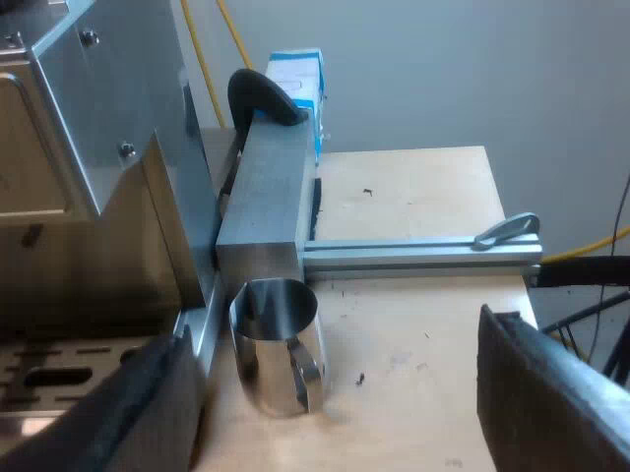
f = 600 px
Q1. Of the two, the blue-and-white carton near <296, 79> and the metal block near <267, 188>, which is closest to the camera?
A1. metal block

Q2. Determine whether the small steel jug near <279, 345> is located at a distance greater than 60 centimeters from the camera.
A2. no

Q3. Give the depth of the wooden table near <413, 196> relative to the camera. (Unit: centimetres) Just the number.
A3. 74.4

